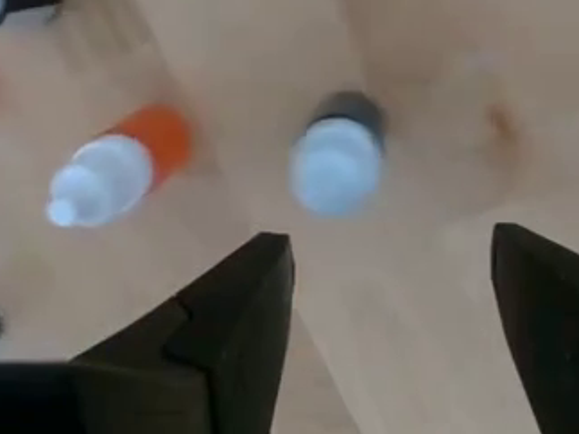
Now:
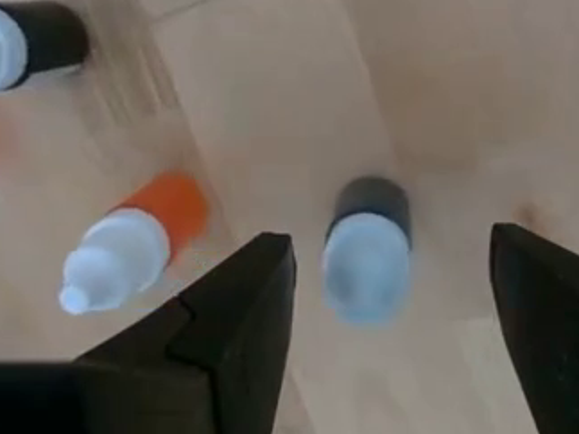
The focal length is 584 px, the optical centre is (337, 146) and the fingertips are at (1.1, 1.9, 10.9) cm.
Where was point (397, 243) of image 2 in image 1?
[369, 146]
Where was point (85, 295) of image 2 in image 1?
[71, 210]
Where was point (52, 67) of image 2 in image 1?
[28, 7]
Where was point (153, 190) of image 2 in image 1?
[137, 121]
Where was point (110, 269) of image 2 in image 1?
[95, 189]
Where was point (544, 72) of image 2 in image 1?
out of view
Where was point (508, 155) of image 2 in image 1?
[474, 61]
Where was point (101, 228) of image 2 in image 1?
[87, 151]
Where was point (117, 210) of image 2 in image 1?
[102, 136]
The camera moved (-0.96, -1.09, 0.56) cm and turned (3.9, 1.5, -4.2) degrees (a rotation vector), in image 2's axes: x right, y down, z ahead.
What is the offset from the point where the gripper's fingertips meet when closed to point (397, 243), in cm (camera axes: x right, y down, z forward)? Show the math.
Match in image 1: (369, 146)
Lens distortion: small
With the camera's turn undone = (369, 146) rotated by (-3.9, -1.5, 4.2) degrees = (352, 188)
Shift in y = 188 − 243 = -55 px
Pixels from centre = 188 − 146 = 42 px
Depth = (focal length × move down − pixels from centre × move ahead) / shift = (584 × (-1.09) − 42 × 0.56) / (-55) = (-636.56 − 23.52) / (-55) = -660.08 / (-55) = 12.0 cm
Right of the camera = (x − centre x) × depth / focal length = (397 − 337) × 12.0 / 584 = 1.2 cm
Down from the camera = (y − centre y) × depth / focal length = (243 − 146) × 12.0 / 584 = 2.0 cm
From the fingertips = (right, down, depth) − fingertips = (1.2, 2.0, 12.0) − (1.1, 1.9, 10.9) = (0.1, 0.1, 1.1) cm
Is that point where the fingertips would close? maybe
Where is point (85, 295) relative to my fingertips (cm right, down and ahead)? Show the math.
Match in image 1: (71, 210)
Lens distortion: small
With the camera's turn undone = (71, 210) rotated by (-3.9, -1.5, 4.2) degrees = (44, 231)
Shift in y = 231 − 295 = -64 px
Pixels from centre = 231 − 146 = 85 px
Depth = (focal length × move down − pixels from centre × move ahead) / shift = (584 × (-1.09) − 85 × 0.56) / (-64) = (-636.56 − 47.6) / (-64) = -684.16 / (-64) = 10.7 cm
Right of the camera = (x − centre x) × depth / focal length = (85 − 337) × 10.7 / 584 = -4.6 cm
Down from the camera = (y − centre y) × depth / focal length = (295 − 146) × 10.7 / 584 = 2.7 cm
From the fingertips = (right, down, depth) − fingertips = (-4.6, 2.7, 10.7) − (1.1, 1.9, 10.9) = (-5.7, 0.8, -0.2) cm
Is that point where the fingertips would close? no
